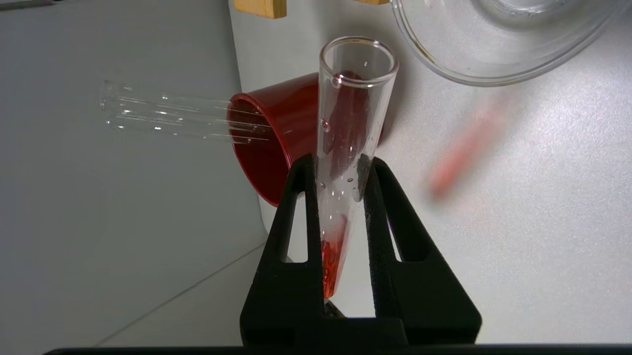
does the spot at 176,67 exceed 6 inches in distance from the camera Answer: Yes.
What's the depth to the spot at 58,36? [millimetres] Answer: Around 278 millimetres.
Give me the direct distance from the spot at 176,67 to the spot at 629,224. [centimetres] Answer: Looks like 38.9 centimetres.
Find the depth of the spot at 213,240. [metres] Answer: About 0.509 metres from the camera.
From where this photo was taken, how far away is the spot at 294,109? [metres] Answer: That's 0.194 metres.
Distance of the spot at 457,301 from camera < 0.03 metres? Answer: No.
